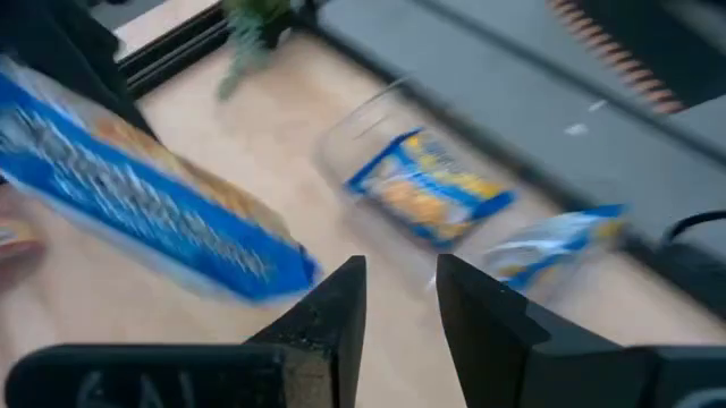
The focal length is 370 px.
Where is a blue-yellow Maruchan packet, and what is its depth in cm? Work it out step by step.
Position in the image: (427, 190)
Edges: (379, 154), (475, 222)
Span in the image = √((475 − 379)² + (222 − 154)²) = 118 px
True span ≈ 13.3 cm
Depth = focal length × true span / span in the image = 370 × 13.3 / 118 = 41.7 cm
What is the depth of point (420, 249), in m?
0.405
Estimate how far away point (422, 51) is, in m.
0.546
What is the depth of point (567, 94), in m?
0.490
